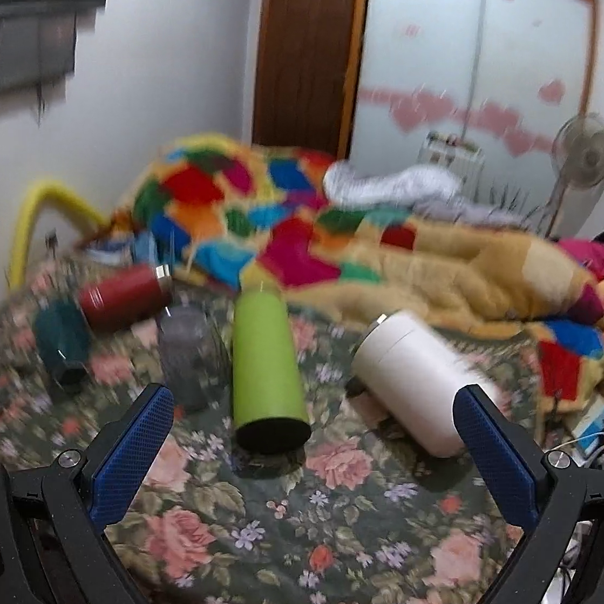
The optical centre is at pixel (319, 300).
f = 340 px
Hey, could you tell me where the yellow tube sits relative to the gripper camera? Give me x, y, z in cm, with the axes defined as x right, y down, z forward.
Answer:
-108.6, -27.8, 93.3
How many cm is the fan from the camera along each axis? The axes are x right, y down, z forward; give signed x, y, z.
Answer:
131.5, -69.2, 112.0
